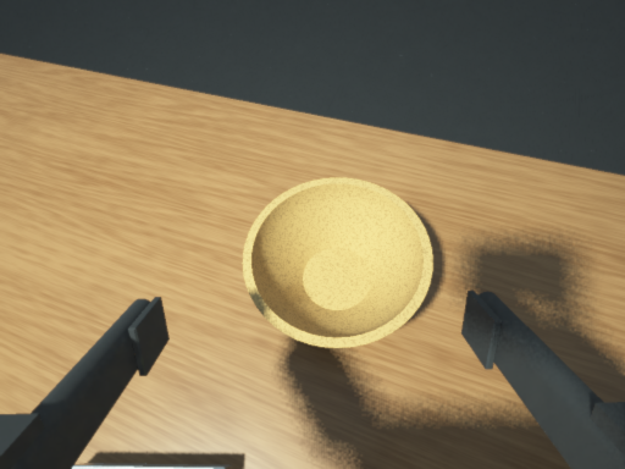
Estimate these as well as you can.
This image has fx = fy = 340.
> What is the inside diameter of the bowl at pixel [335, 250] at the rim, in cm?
9.1 cm
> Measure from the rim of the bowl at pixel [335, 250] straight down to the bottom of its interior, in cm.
3.5 cm
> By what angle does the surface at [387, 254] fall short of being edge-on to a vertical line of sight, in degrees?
40°
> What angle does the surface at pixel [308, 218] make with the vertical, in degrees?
36°
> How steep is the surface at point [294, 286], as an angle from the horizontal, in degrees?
47°
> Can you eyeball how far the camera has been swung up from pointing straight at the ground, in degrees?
31°
